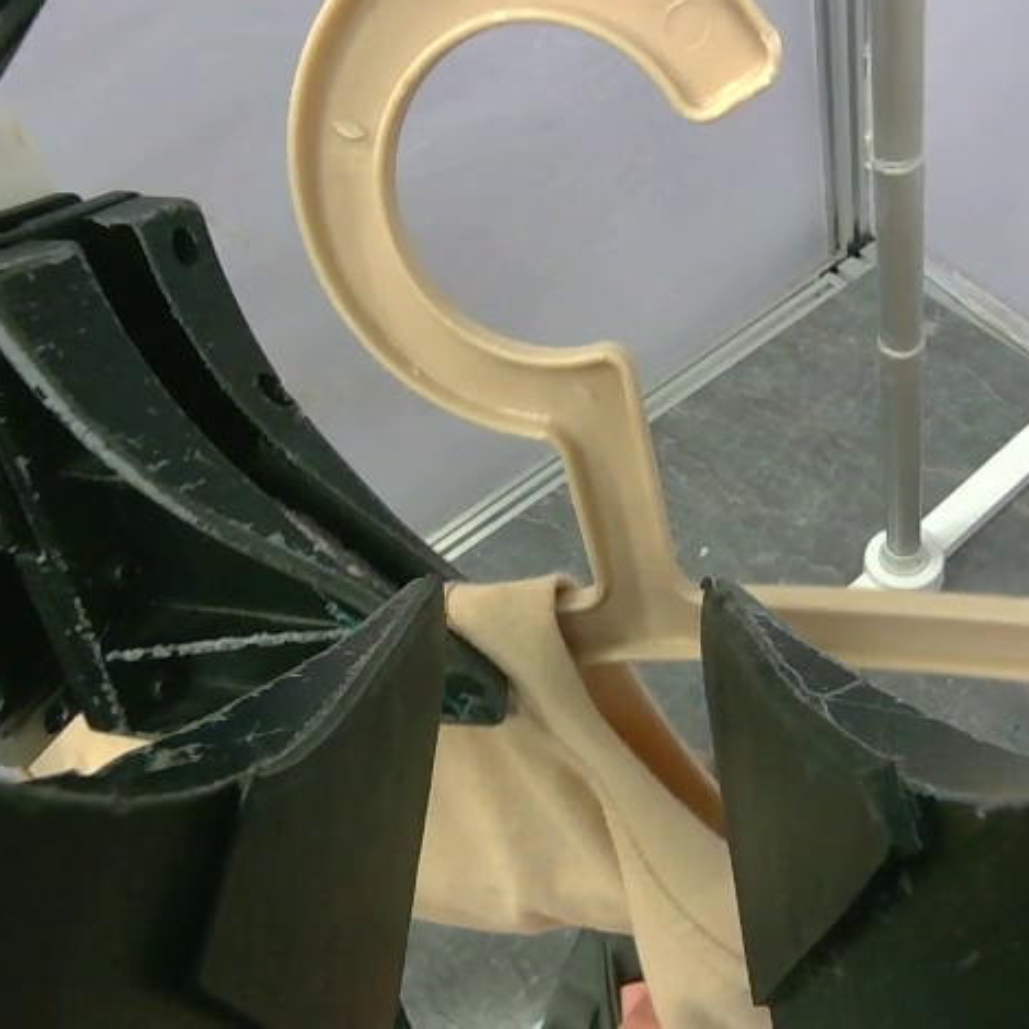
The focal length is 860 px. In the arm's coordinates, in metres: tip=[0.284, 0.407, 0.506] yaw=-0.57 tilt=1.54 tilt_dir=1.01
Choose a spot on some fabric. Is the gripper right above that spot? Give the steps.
Fabric: pixel (574, 815)
Going straight down, the gripper lands at: (616, 685)
Gap right in the picture ≈ -0.019 m
Gap up in the picture ≈ -0.012 m
Picture right, in the arm's axes = (cos(yaw), sin(yaw)) = (cos(-0.57), sin(-0.57)) = (0.842, -0.540)
Picture up, in the arm's axes = (-sin(yaw), cos(yaw)) = (0.540, 0.842)
Move = gap right × picture right + gap up × picture up = -0.019 × (0.842, -0.540) + (-0.012) × (0.540, 0.842) = (-0.022, 0.000) m
New position = tip + move = (0.284, 0.407) + (-0.022, 0.000) = (0.262, 0.407) m
Distance to move = √((-0.022)² + 0.000²) = 0.022 m
Lined up (within 0.02 m)? 0.022 ≥ 0.02, so no
